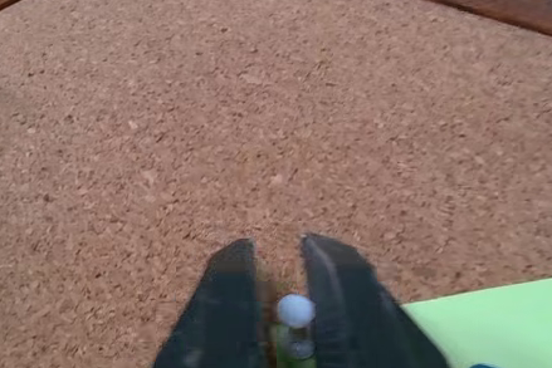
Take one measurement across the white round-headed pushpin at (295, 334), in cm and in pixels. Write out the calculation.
True span ≈ 1.2 cm
Edge pixels: (295, 294), (295, 357)
Span in pixels = 357 − 294 = 63 px
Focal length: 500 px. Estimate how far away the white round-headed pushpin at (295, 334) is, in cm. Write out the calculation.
Depth = focal length × true span / span in pixels = 500 × 1.2 / 63 = 9.5 cm
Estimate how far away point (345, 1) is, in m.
0.183
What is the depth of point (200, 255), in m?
0.117
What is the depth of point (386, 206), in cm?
11.7
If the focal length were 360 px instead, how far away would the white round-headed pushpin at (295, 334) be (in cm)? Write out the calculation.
Depth = focal length × true span / span in pixels = 360 × 1.2 / 63 = 6.9 cm
